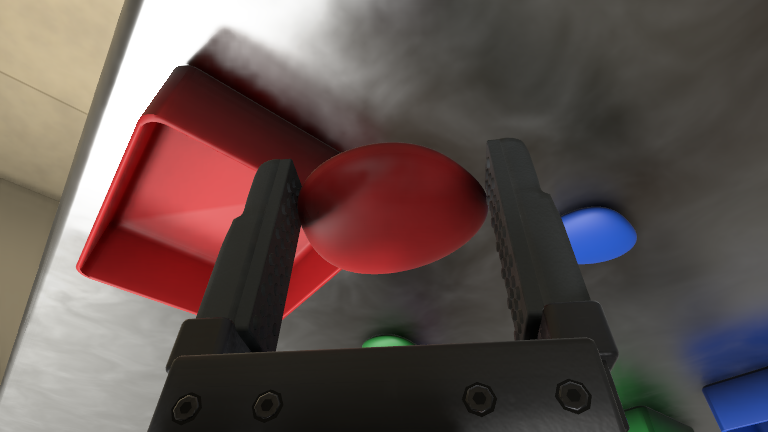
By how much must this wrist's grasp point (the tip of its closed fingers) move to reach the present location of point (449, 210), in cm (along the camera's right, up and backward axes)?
(1.7, -1.2, 0.5)

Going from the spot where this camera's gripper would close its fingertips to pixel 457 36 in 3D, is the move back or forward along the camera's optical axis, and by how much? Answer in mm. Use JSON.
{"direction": "forward", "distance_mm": 65}

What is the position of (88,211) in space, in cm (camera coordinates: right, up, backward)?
(-18.9, 0.3, -28.1)

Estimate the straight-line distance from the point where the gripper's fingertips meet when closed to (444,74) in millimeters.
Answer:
99

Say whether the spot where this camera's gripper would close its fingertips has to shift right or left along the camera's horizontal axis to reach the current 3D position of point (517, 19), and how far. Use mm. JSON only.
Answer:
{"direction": "right", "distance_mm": 56}

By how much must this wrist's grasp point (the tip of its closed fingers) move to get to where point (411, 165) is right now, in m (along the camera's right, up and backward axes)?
(0.005, 0.000, 0.014)

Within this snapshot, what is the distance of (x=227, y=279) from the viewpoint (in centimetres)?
9.7

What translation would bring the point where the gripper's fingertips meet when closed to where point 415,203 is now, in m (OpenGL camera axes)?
(0.007, -0.010, 0.009)

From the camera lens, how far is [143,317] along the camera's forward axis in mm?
376

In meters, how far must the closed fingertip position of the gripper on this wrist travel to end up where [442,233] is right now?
0.024

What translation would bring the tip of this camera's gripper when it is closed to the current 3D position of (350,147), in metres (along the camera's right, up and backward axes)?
(-0.020, 0.024, -0.111)

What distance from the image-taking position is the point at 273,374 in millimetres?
70

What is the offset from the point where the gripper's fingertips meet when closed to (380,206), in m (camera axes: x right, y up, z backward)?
(-0.003, -0.011, 0.010)

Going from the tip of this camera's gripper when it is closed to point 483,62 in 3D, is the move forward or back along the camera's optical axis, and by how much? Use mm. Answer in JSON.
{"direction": "forward", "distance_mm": 74}

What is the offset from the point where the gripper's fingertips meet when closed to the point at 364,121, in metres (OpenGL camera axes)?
(-0.012, 0.036, -0.098)

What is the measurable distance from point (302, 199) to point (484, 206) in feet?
0.173

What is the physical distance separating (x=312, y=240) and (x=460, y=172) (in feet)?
0.157

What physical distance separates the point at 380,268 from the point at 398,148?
45 mm

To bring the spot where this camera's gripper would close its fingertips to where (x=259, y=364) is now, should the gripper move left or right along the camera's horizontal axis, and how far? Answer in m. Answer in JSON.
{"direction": "left", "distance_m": 0.022}

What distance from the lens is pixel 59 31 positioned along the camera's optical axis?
106.3 cm
